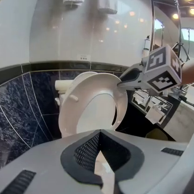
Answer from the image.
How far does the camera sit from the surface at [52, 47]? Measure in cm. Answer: roughly 37.1 centimeters
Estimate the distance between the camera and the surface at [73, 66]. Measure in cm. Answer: roughly 48.2 centimeters
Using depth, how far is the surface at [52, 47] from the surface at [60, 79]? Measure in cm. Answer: roughly 24.3 centimeters
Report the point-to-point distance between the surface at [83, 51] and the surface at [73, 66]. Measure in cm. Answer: roughly 13.7 centimeters
